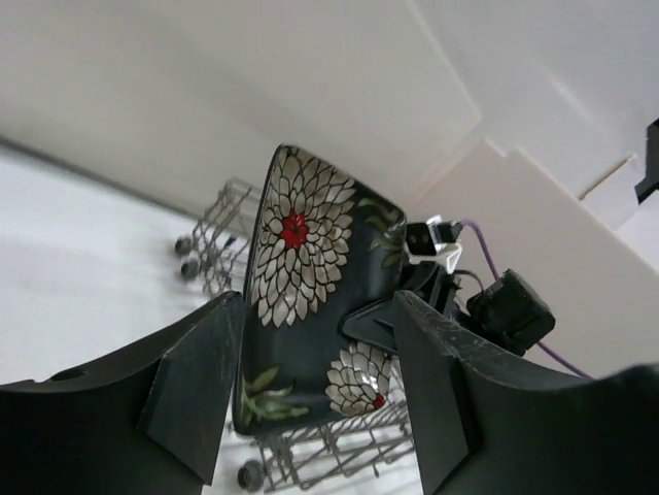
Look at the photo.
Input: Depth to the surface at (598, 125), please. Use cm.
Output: About 120.9 cm.
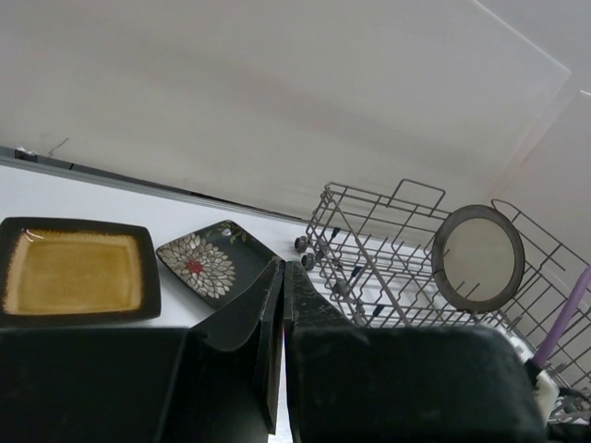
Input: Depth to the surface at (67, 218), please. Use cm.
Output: About 54.6 cm.
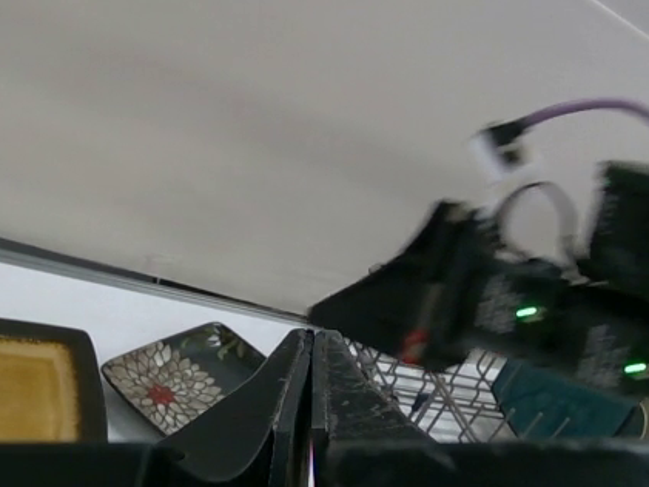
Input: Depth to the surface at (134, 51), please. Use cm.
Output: About 67.8 cm.
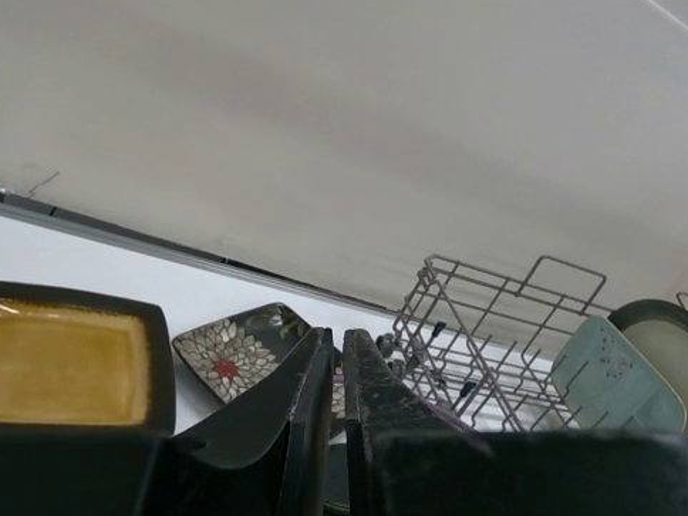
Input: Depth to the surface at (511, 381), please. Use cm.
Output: About 86.7 cm.
